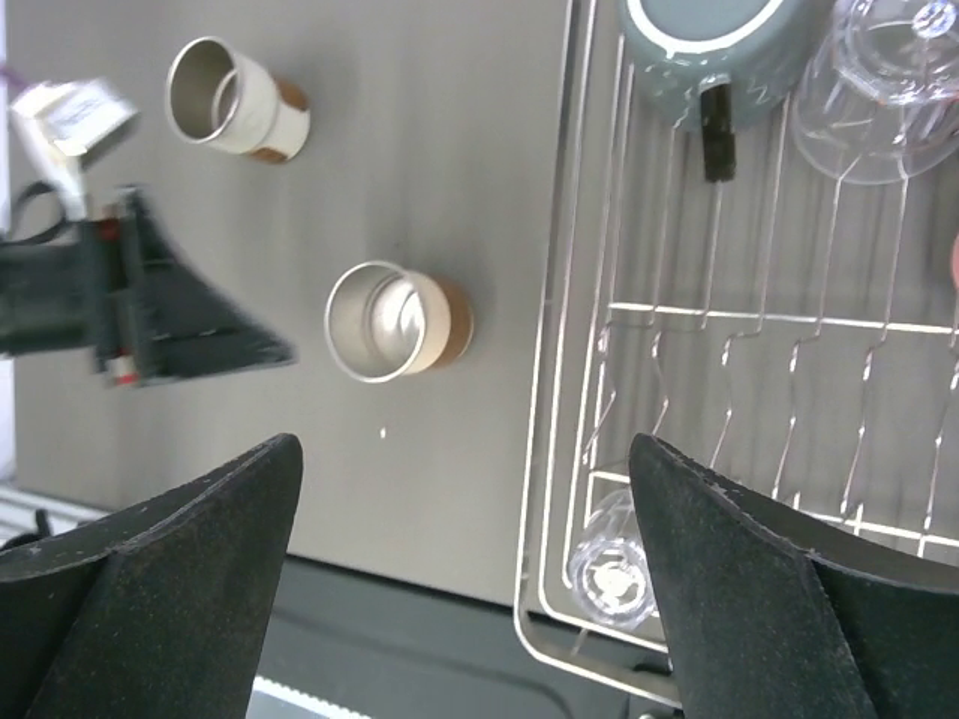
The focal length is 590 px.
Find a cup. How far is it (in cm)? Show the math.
Location: (228, 105)
Edges: (211, 148), (261, 65)
Span in the image = √((261 - 211)² + (148 - 65)²) = 97 px
Real span ≈ 7.3 cm
Depth = focal length · real span / span in the image = 590 · 7.3 / 97 = 44.4 cm
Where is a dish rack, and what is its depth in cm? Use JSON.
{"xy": [760, 321], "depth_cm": 35.2}
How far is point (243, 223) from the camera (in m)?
0.534
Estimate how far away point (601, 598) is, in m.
0.305
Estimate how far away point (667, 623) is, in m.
0.119
